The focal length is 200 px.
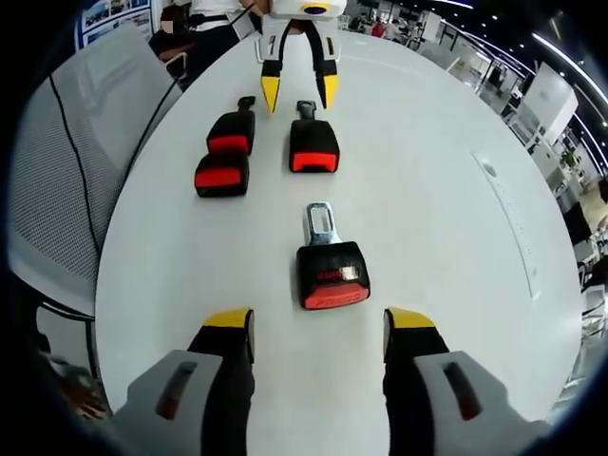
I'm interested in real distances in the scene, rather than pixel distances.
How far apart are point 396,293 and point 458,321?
84 millimetres

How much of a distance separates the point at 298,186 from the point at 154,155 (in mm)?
223

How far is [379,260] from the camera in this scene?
0.561ft

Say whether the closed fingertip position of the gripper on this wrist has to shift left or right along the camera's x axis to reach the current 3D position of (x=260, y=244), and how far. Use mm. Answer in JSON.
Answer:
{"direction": "left", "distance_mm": 47}

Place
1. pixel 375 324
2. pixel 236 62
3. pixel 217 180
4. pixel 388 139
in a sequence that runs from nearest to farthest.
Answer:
pixel 375 324
pixel 217 180
pixel 388 139
pixel 236 62

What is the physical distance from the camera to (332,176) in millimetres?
213

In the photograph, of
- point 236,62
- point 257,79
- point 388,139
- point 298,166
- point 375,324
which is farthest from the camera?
point 236,62

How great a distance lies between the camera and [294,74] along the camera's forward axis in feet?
1.169

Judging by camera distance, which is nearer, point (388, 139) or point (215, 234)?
point (215, 234)

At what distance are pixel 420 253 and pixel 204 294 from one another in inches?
7.92

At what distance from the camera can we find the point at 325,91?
8.55 inches

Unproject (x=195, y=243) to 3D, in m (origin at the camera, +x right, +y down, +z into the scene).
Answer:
(-0.105, 0.016, 0.161)

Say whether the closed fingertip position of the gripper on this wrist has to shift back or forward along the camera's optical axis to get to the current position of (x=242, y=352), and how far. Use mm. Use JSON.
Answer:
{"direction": "back", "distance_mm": 57}

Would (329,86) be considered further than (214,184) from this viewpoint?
Yes

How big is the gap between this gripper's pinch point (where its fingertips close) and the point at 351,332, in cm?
3.9

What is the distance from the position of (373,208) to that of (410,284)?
8.4 centimetres

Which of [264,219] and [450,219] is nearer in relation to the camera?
[264,219]

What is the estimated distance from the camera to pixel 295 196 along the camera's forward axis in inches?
7.69

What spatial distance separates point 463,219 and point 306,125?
0.228 metres

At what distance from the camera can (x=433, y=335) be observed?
66mm

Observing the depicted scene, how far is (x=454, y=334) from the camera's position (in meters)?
0.139

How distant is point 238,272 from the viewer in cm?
15.4

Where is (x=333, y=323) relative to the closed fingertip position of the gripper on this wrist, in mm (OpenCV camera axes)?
(14, 14, 17)

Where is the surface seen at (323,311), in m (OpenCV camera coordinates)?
(0.010, 0.067, 0.146)

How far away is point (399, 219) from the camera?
0.195m

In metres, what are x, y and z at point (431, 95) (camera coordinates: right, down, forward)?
(0.333, -0.359, 0.394)

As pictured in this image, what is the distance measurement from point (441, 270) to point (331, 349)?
0.133m
